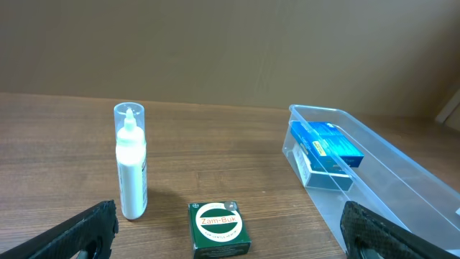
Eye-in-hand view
right shift needed to reach the container at x=397, y=189? (yes/no)

Yes

Should the end effector go left or right so it's aligned with the green Zam-Buk box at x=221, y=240?

Left

Going 45 centimetres along the direction the fingers point: short of the container at x=397, y=189 still? (yes/no)

No

How much more must the gripper move forward for its fingers to be level with the green Zam-Buk box? In cm, please. Roughly is fine. Spell it out.

Eleven centimetres

